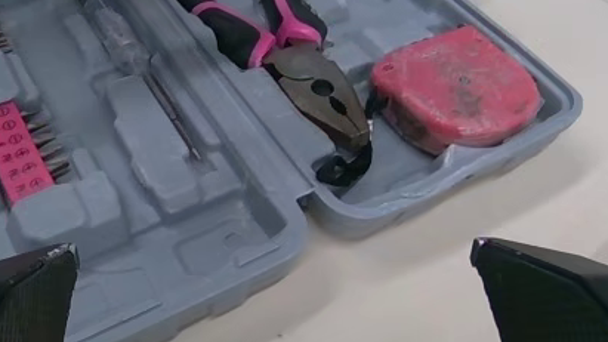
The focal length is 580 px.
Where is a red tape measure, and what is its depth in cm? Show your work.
Position in the image: (453, 95)
Opposite edges: (384, 118), (525, 69)
Apparent size = √((525 - 384)² + (118 - 69)²) = 149 px
True size ≈ 6.0 cm
Distance from the camera = focal length · true size / apparent size = 580 · 6.0 / 149 = 23.4 cm
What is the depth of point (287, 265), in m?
0.19
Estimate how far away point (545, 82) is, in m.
0.23
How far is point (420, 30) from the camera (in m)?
0.26
